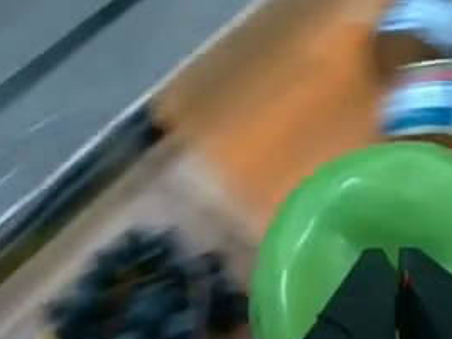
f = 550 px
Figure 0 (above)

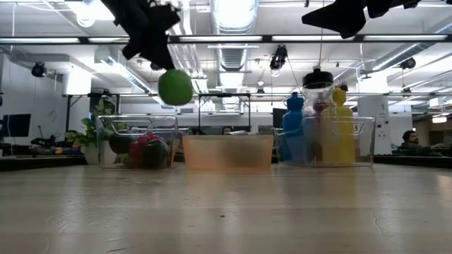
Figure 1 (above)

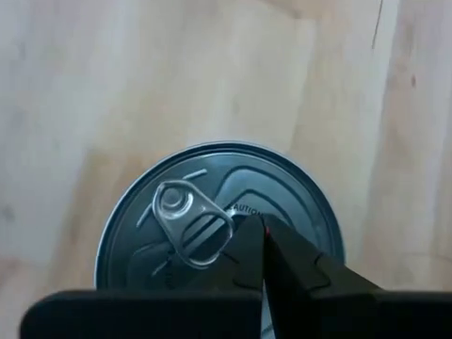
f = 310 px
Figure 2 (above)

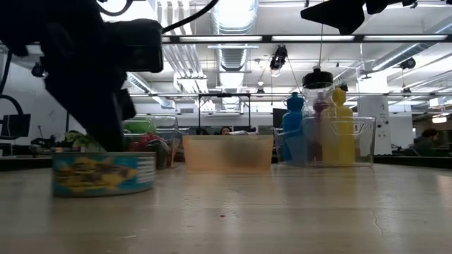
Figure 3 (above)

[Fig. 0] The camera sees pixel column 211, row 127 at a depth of 0.393 metres.
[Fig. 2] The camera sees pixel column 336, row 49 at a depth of 0.143 metres.
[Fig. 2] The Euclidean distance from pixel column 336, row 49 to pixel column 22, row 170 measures 0.142 metres.
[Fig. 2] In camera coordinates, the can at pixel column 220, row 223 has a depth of 0.122 metres.
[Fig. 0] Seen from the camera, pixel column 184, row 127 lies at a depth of 0.371 metres.
